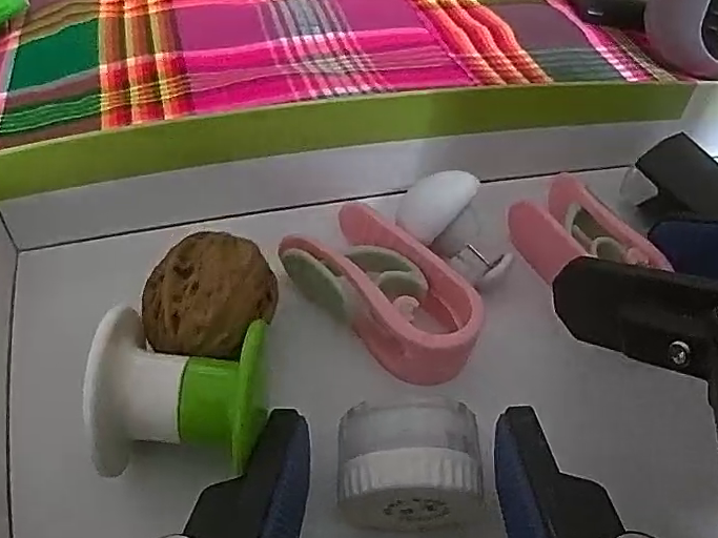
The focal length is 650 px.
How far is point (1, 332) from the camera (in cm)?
13.1
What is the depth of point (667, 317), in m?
0.114
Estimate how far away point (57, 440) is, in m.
0.123
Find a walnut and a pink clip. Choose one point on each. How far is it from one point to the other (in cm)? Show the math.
Walnut: at (217, 281), depth ≈ 12.3 cm
Pink clip: at (549, 238), depth ≈ 16.1 cm
Offset in the image plane ≈ 7.4 cm
Depth offset = 16.1 − 12.3 = 3.8 cm
Straight-line distance = √(offset in the image plane² + depth offset²) = √(7.4² + 3.8²) = 8.3 cm
